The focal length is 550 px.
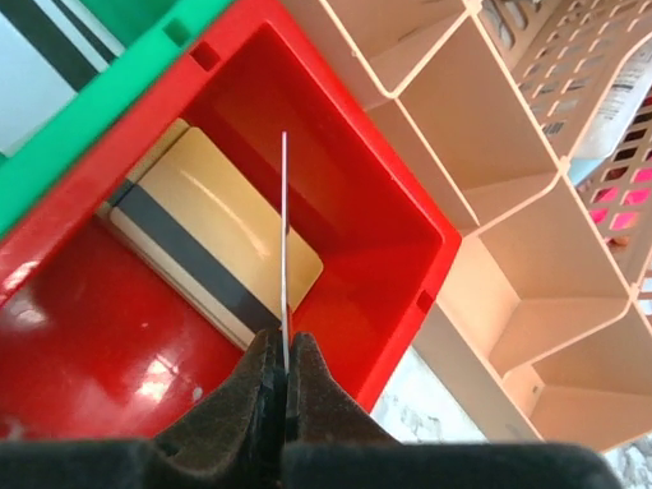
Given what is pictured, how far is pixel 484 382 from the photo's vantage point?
11.29 inches

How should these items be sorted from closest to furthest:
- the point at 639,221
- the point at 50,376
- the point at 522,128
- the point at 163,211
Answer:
the point at 50,376
the point at 163,211
the point at 522,128
the point at 639,221

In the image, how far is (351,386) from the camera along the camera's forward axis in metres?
0.187

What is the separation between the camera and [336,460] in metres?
0.032

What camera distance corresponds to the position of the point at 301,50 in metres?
0.179

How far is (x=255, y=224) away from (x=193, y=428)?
0.538 feet

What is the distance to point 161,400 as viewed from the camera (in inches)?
8.56

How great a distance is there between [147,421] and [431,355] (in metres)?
0.154

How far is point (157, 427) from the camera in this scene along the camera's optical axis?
215 mm

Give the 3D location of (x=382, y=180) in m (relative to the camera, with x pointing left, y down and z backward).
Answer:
(-0.020, -0.023, -0.204)

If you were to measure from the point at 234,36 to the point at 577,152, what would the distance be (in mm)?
186

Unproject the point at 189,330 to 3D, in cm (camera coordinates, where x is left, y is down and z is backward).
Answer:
(5.7, 3.6, -22.7)

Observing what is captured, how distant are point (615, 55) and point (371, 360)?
0.219m

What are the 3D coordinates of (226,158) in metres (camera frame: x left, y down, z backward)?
(0.042, -0.036, -0.235)

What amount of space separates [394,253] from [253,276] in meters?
0.061

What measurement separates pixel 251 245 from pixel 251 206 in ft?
0.056

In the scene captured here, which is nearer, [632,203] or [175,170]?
[175,170]

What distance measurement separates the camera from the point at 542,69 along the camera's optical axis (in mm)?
342

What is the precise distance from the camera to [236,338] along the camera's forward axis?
232 mm

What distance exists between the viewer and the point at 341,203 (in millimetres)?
228

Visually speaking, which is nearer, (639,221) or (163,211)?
(163,211)

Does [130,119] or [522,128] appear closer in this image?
[130,119]

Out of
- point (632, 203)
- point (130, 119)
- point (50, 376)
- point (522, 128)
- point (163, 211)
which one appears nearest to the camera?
point (130, 119)
